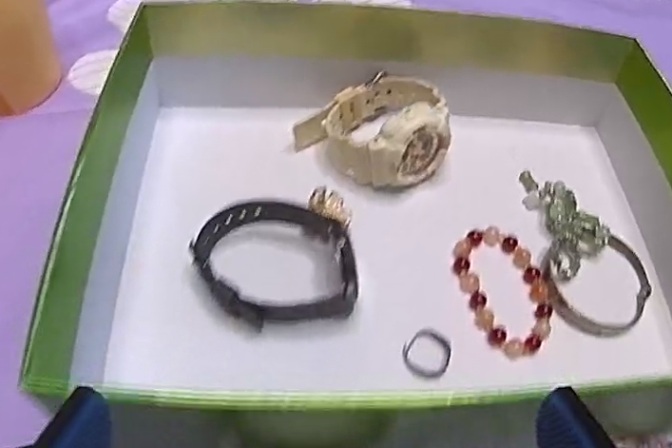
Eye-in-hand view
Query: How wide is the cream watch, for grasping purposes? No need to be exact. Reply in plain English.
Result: About 7 centimeters.
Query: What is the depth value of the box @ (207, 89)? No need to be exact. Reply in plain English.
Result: Maybe 32 centimeters.
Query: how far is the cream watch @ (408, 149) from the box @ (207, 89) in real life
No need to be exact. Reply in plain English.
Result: Estimated: 12 centimeters.
